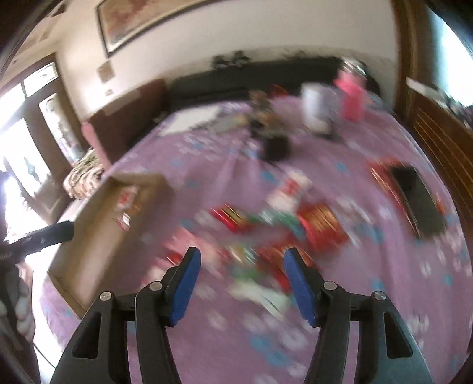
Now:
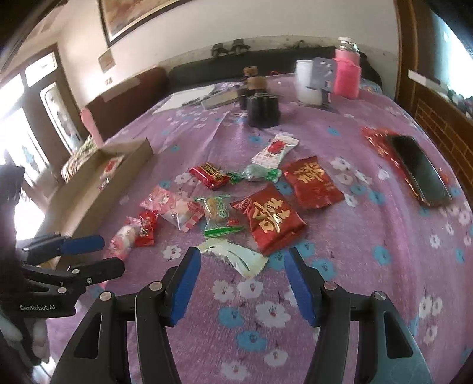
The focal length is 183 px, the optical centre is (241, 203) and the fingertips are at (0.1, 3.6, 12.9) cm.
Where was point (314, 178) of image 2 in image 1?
[324, 221]
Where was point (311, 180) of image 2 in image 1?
[322, 223]
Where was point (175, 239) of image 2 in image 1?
[207, 280]
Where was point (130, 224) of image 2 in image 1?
[159, 264]
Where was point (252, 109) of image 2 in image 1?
[265, 146]
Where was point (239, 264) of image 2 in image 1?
[267, 304]
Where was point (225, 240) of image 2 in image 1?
[253, 283]
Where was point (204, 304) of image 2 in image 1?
[238, 333]
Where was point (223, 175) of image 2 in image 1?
[244, 219]
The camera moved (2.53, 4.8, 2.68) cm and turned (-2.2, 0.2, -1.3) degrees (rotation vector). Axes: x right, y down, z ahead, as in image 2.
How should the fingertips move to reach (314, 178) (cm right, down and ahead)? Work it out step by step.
In image 1: (324, 221)
Lens distortion: too large to triangulate
Depth ~ 18.6 cm
Right of the camera ~ 8.0 cm
Down from the camera ~ -2.7 cm
Offset = (right, down, depth) - fingertips = (8.0, -2.7, 18.6) - (0.1, 3.6, 12.9) = (7.9, -6.3, 5.7) cm
Between the fingers? no
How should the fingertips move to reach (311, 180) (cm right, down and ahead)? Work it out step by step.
In image 1: (322, 223)
Lens distortion: too large to triangulate
Depth ~ 18.5 cm
Right of the camera ~ 7.6 cm
Down from the camera ~ -2.5 cm
Offset = (right, down, depth) - fingertips = (7.6, -2.5, 18.5) - (0.1, 3.6, 12.9) = (7.5, -6.1, 5.6) cm
Between the fingers? no
